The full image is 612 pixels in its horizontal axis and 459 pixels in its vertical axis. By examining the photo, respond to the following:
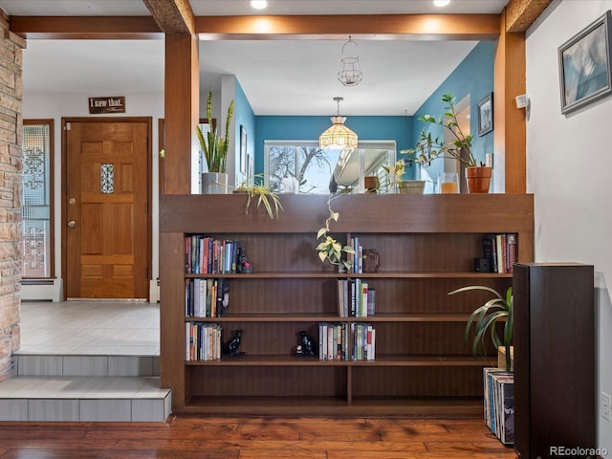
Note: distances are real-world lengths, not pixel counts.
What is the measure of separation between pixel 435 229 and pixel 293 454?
59.4 inches

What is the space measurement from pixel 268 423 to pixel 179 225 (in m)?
1.30

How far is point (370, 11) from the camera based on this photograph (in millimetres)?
3223

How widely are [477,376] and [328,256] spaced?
126cm

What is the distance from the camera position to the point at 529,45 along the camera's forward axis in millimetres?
3145

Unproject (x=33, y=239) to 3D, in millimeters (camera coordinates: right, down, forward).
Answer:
(-3093, 114, 5719)

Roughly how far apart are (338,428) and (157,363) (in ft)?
4.24

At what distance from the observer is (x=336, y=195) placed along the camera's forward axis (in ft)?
10.0

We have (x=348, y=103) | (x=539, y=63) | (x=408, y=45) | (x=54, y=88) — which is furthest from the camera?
(x=348, y=103)

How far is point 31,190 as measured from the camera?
18.8ft

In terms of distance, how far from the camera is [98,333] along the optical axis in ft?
13.1

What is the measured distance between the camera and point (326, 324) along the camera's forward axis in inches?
122

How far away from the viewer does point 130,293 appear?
18.4 feet

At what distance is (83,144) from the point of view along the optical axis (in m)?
5.64

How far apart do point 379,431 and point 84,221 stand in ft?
13.7

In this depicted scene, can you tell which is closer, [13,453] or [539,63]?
[13,453]

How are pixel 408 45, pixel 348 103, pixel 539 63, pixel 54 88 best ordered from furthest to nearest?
pixel 348 103, pixel 54 88, pixel 408 45, pixel 539 63

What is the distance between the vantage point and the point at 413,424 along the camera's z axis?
2965 mm

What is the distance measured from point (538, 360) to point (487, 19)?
2.16 meters

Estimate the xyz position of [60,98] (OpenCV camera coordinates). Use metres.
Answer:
(-2.76, -1.48, 5.66)

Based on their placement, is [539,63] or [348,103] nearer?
[539,63]

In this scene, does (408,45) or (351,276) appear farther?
(408,45)

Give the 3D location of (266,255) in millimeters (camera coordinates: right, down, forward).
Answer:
(-258, 171, 3273)
